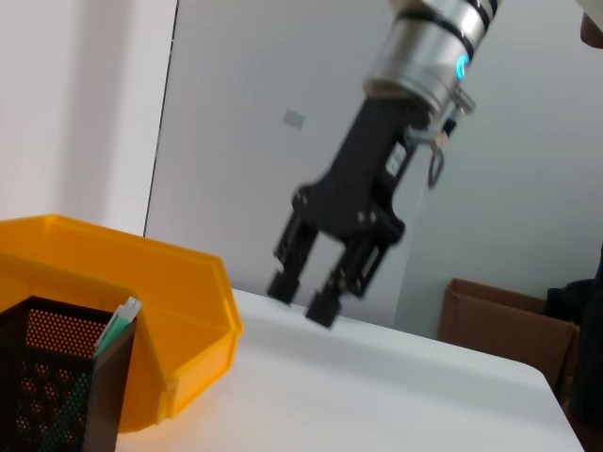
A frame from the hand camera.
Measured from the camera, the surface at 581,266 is 2.72 metres away.
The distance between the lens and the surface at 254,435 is 0.47 metres.
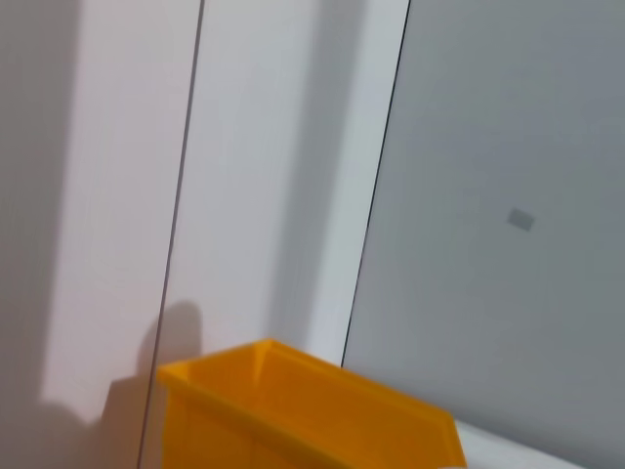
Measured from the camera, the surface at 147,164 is 0.46 metres away.
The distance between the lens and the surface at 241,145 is 0.55 metres.
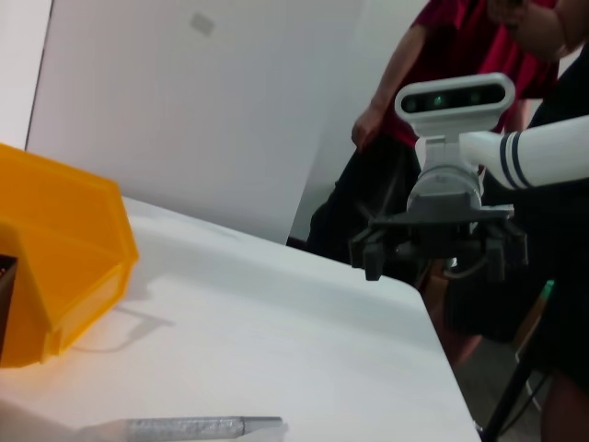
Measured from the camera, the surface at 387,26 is 2.57 metres away.
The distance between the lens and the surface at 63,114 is 0.78 metres.
